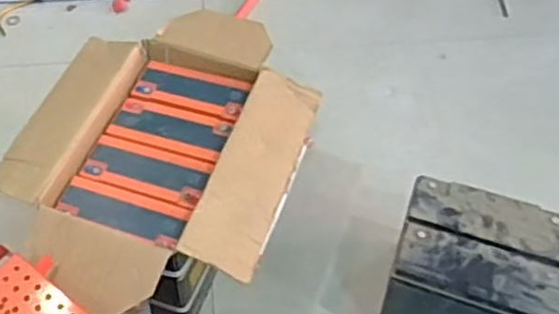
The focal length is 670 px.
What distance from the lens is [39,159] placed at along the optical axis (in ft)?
2.79

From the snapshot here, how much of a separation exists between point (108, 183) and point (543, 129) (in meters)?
0.73

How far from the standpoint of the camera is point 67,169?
852mm

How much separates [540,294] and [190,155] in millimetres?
437

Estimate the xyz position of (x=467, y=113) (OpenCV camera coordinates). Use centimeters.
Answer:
(32.0, -7.8, 122.9)

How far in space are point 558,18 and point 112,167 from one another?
2.927ft

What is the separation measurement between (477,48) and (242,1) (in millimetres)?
450

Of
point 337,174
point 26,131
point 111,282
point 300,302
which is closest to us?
point 111,282

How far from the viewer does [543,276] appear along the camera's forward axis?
820mm

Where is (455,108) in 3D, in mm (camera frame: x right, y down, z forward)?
(303, -87, 1242)

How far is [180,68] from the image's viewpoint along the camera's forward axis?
3.250ft

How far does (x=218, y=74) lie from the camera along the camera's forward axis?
97.9cm

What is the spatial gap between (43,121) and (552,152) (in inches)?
31.26

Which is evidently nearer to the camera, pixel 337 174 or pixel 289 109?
pixel 289 109

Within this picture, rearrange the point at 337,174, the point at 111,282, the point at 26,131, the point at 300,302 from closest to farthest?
the point at 111,282, the point at 26,131, the point at 300,302, the point at 337,174

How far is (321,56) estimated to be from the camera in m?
1.23

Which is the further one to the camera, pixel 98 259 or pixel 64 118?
pixel 64 118

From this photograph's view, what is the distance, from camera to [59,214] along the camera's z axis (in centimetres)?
79.9

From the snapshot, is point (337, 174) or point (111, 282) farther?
point (337, 174)

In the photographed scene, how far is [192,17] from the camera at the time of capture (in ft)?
3.23

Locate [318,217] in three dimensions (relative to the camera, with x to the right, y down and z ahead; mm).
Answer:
(55, 88, 1036)

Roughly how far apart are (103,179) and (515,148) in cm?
68.2

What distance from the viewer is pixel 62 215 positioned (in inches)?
31.46
